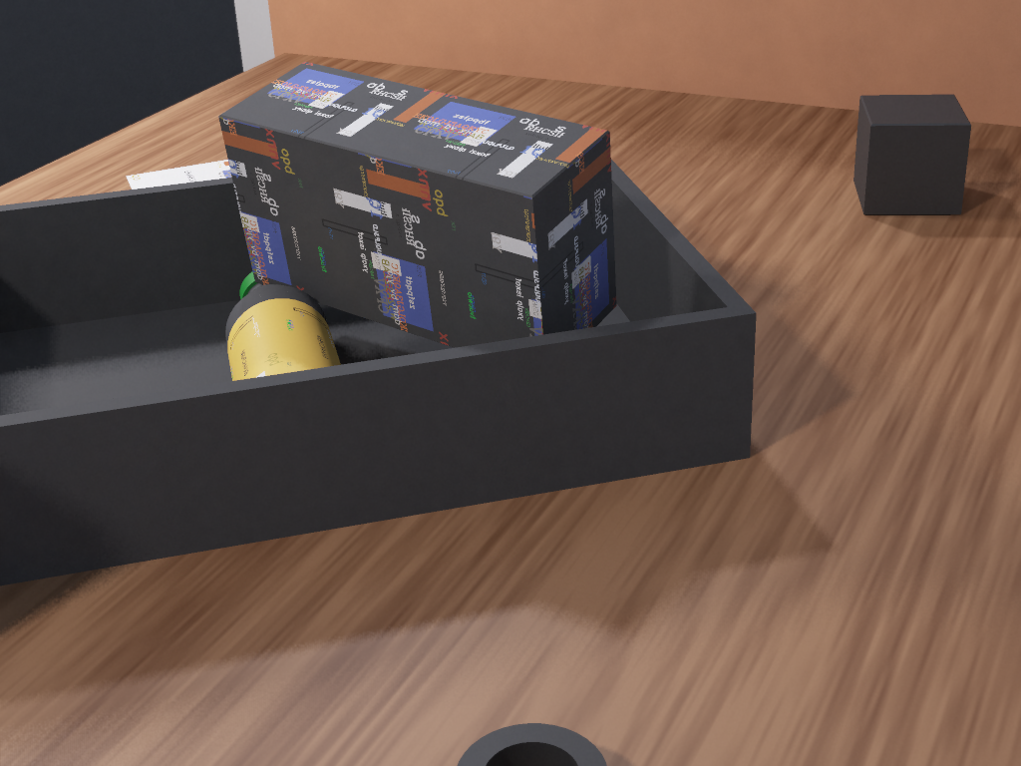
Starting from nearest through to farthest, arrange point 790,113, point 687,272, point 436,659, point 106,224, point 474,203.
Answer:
point 436,659 → point 474,203 → point 687,272 → point 106,224 → point 790,113

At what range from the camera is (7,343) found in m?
0.80

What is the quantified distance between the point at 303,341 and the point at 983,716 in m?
0.34

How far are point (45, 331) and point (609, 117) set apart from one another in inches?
19.37

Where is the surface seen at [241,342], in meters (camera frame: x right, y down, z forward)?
(-0.130, -0.019, 0.693)

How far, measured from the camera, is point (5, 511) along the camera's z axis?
0.59 meters

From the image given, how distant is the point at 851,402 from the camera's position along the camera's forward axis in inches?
28.04

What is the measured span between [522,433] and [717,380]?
91mm

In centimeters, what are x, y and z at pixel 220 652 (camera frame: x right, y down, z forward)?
(-11.3, 10.5, 56.0)

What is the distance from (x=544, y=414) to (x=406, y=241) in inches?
4.46

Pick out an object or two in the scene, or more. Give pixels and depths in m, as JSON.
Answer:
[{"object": "block", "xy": [911, 155], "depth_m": 0.901}]

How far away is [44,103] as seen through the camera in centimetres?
441.4

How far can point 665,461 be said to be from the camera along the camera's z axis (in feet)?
2.16

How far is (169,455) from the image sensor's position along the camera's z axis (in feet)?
1.96

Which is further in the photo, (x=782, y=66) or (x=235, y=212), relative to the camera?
(x=782, y=66)

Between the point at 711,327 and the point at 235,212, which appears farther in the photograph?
the point at 235,212

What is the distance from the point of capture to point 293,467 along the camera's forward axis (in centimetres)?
61.4

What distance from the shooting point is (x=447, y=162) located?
64.8 cm
